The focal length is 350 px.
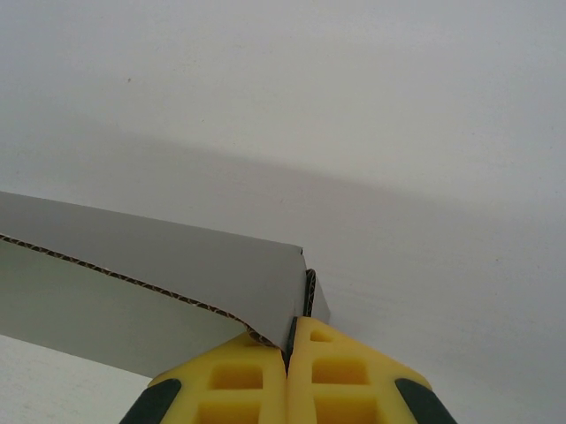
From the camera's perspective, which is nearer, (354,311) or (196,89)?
(354,311)

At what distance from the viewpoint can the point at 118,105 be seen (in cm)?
27.9

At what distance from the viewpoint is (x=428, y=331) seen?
18.7cm

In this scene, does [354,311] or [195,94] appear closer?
[354,311]

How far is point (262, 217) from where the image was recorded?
0.739 ft

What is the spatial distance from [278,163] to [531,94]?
175 millimetres

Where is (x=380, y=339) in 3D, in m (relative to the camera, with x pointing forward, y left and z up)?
(0.189, -0.053, -0.071)

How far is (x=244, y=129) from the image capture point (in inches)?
9.93

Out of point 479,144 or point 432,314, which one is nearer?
point 432,314

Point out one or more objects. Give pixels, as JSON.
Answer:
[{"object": "grey wall", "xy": [195, 261]}]

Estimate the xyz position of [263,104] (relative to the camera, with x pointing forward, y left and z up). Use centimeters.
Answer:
(25.8, 1.6, 8.0)

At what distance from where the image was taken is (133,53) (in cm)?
29.9

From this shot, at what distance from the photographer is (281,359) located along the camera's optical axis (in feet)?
0.23

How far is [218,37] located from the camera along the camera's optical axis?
0.29 m

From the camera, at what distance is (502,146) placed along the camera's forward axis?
218 millimetres

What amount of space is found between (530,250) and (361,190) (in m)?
0.10

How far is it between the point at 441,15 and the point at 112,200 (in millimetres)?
284

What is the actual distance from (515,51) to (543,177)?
9.9 centimetres
